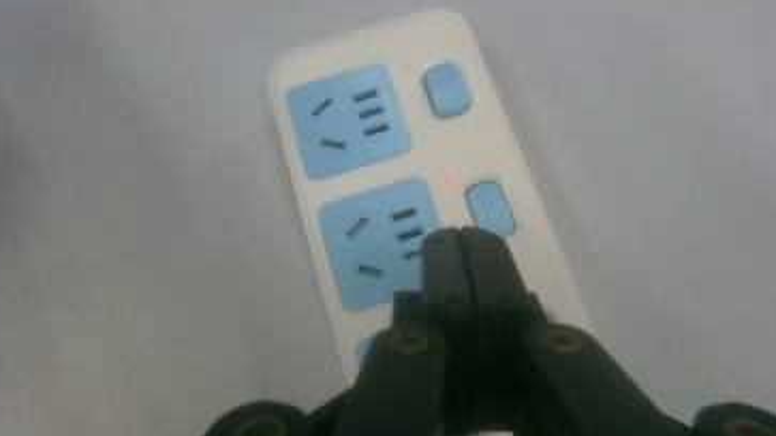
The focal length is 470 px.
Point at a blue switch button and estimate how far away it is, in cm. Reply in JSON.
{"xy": [443, 80], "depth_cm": 15.2}
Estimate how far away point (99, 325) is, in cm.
16.5
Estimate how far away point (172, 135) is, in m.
0.18
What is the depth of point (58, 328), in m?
0.17
